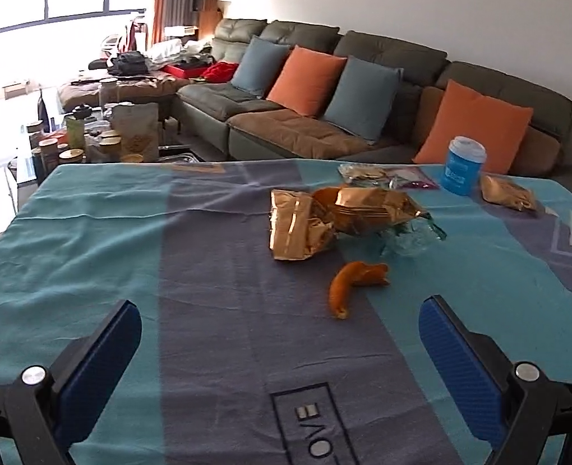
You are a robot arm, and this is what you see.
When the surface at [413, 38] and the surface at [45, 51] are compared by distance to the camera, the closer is the surface at [413, 38].
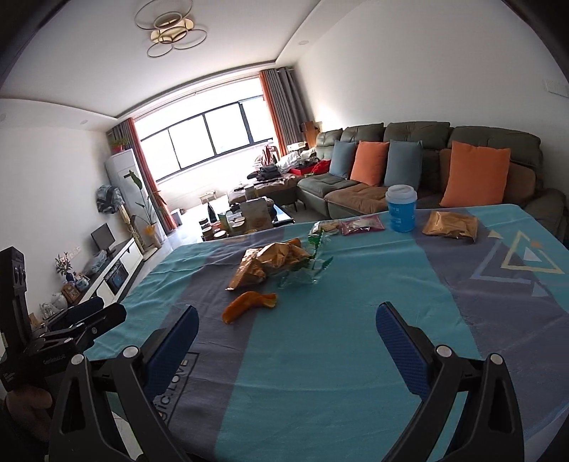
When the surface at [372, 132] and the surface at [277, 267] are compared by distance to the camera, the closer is the surface at [277, 267].
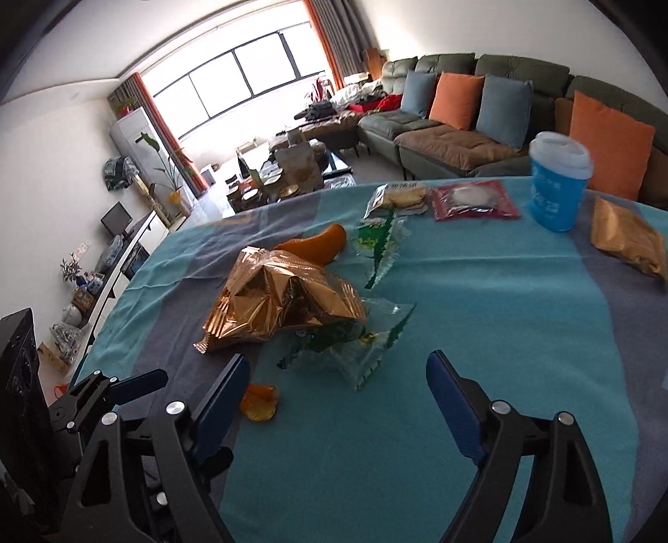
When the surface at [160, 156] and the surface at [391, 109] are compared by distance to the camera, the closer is the surface at [391, 109].
